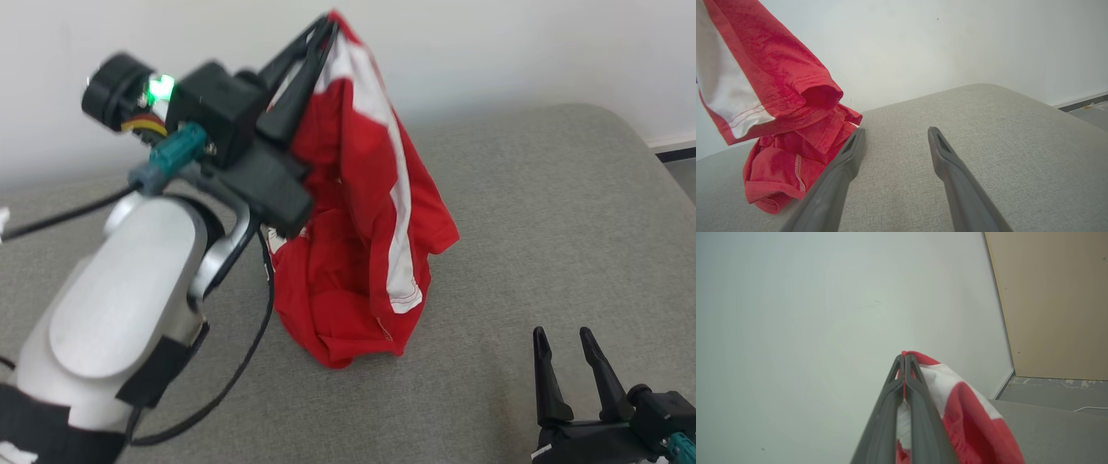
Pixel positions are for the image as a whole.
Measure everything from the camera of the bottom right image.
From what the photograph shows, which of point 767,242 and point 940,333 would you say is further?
point 940,333

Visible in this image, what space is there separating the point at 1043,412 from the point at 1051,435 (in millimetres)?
102

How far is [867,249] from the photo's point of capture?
1.815 ft

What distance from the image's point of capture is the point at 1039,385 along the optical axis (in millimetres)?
1077

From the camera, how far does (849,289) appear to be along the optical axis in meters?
0.525

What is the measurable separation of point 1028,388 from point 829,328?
1318mm

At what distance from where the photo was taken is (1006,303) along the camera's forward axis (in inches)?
42.63

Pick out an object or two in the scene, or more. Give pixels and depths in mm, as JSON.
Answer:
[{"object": "beige panel", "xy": [1056, 303], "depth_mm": 900}]

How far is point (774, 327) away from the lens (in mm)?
408

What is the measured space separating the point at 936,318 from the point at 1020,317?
75.5cm

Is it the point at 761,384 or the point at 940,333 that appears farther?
the point at 940,333

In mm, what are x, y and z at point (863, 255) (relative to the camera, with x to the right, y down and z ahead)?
(-137, -354, 549)

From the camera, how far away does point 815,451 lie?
0.440 metres

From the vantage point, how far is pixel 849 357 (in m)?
0.525

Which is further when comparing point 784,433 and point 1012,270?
point 1012,270

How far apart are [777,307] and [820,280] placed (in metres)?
0.144

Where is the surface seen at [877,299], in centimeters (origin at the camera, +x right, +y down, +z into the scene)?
(-9.4, -20.7, 58.6)

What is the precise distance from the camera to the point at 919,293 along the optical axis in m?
0.713
